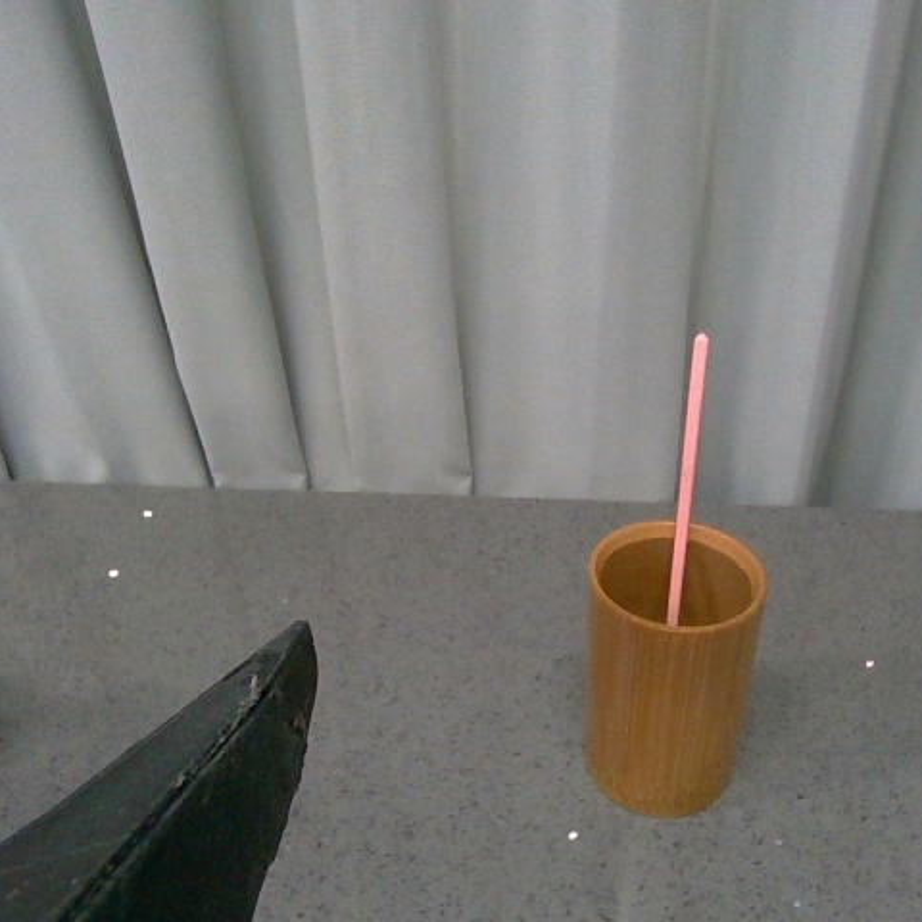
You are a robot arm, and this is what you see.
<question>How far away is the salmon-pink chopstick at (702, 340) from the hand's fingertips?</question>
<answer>29.7 centimetres</answer>
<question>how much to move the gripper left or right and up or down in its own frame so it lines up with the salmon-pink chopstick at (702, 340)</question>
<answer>6.5 centimetres to the right; 6.4 centimetres down</answer>
